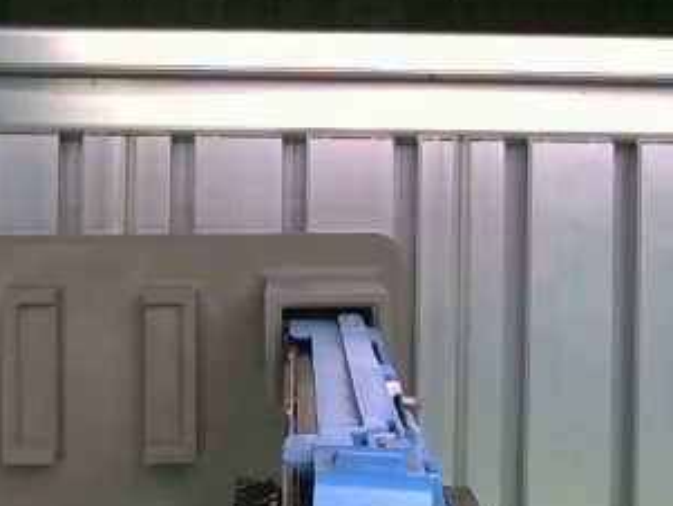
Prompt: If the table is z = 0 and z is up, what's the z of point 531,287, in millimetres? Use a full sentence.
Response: Measured up from the table, point 531,287 is at 0 millimetres.

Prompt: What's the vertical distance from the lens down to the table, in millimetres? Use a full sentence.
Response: The camera is 316 millimetres above the table.

